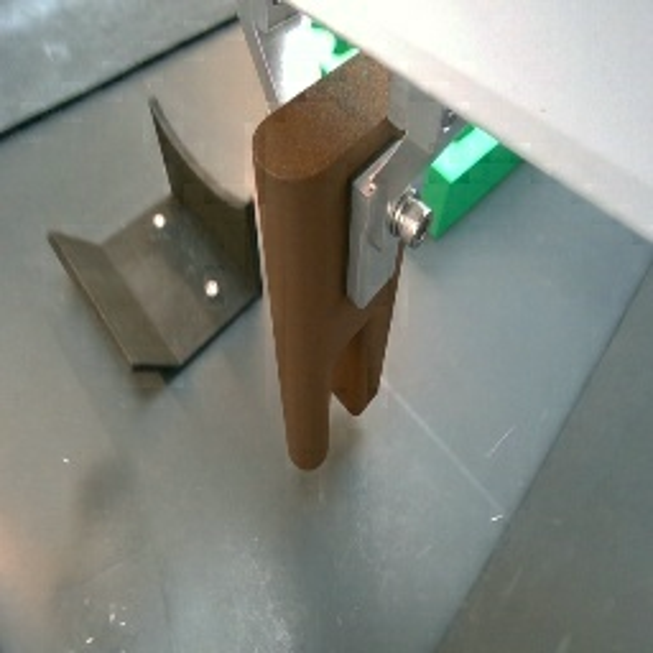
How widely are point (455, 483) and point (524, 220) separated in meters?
0.21

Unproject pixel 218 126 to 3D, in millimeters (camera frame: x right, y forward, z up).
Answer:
(-104, 410, 156)

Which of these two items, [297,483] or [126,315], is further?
[126,315]

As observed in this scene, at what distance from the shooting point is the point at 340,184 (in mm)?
115

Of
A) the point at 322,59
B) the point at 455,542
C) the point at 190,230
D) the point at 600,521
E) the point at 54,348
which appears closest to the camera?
the point at 600,521

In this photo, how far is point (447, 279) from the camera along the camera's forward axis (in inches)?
12.94

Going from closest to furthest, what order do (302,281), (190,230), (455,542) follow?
(302,281) → (455,542) → (190,230)

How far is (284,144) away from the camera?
0.367ft

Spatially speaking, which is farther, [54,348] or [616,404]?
[54,348]

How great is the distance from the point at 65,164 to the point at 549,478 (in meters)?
0.45

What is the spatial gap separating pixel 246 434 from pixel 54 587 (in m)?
0.12

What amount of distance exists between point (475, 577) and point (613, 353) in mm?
164

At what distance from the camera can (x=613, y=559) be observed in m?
0.19

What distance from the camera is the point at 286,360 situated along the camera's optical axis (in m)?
0.16

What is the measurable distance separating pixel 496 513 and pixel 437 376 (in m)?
0.08

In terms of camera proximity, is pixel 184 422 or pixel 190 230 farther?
pixel 190 230

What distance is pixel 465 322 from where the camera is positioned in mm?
310

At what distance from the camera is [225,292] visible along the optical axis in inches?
12.13

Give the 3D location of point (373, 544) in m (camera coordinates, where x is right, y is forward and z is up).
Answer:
(0.033, 0.237, -0.098)

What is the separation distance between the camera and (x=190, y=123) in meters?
0.41

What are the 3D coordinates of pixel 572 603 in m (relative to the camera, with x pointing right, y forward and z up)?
(0.120, 0.187, -0.098)

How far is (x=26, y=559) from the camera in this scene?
0.23m

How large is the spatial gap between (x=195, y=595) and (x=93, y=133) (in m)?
0.35
